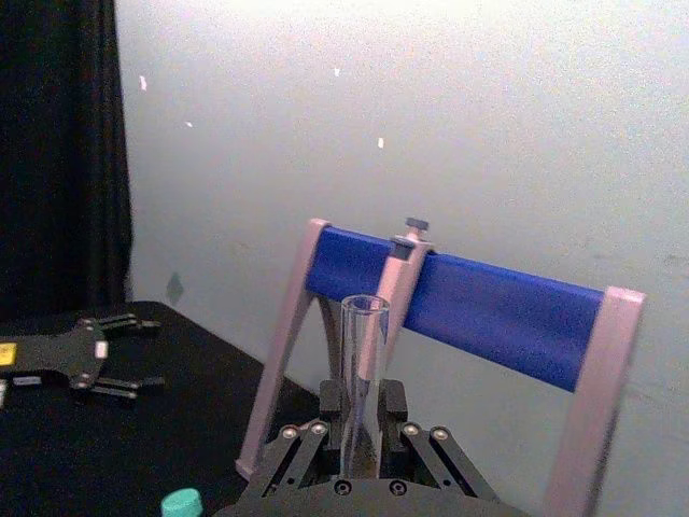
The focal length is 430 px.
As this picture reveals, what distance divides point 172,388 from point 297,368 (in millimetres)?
181

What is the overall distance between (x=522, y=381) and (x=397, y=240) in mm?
217

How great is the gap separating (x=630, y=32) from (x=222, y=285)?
661 millimetres

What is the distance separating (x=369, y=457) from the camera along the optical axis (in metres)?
0.14

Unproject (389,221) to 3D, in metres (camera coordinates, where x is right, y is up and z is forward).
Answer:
(0.057, 0.045, 0.512)

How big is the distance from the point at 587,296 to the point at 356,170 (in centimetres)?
32.6

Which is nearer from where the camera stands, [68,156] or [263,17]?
[263,17]

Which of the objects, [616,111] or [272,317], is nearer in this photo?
[616,111]

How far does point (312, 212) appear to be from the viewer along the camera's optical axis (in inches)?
23.48

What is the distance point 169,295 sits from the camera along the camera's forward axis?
35.52 inches

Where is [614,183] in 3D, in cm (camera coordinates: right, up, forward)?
(22.9, 6.3, 35.3)

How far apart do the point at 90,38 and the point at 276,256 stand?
662 millimetres

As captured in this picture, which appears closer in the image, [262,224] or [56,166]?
[262,224]

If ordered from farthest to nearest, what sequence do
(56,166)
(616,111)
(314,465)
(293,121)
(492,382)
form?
1. (56,166)
2. (293,121)
3. (492,382)
4. (616,111)
5. (314,465)

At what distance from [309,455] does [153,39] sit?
3.048 ft

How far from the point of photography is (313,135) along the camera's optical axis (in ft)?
1.89

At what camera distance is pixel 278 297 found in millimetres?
666

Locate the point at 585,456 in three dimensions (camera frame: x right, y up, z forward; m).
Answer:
(0.151, -0.122, 0.260)

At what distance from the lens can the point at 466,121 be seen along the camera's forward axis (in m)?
0.43

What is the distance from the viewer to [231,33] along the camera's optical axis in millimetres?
667

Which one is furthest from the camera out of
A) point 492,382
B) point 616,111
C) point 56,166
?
point 56,166

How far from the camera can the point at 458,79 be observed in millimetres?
433

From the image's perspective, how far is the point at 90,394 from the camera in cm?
37.6
